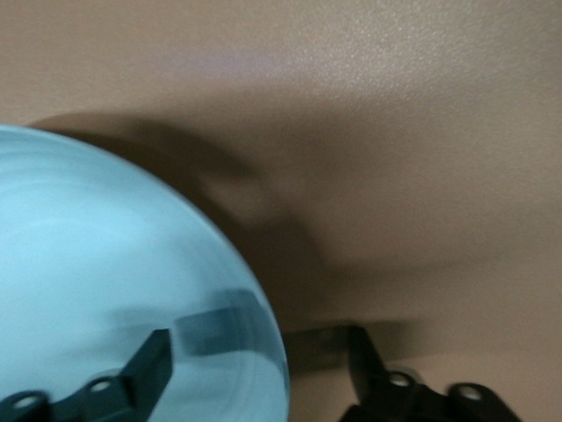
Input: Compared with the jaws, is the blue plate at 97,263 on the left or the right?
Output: Left.
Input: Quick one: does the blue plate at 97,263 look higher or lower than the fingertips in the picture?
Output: Higher.
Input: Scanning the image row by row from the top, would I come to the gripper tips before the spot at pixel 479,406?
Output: Yes.
